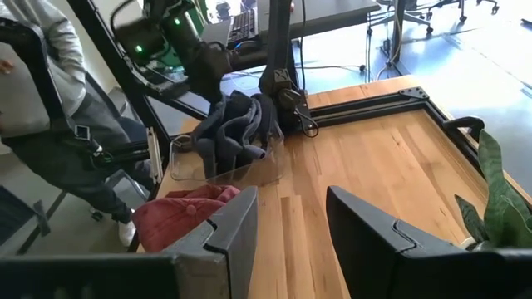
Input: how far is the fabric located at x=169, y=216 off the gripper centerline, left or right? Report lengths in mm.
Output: It comes to 174 mm to the left.
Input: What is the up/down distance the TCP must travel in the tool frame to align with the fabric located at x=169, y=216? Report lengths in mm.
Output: Roughly 195 mm down.
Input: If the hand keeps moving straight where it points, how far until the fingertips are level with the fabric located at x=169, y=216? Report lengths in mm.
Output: 269 mm in the pointing direction.
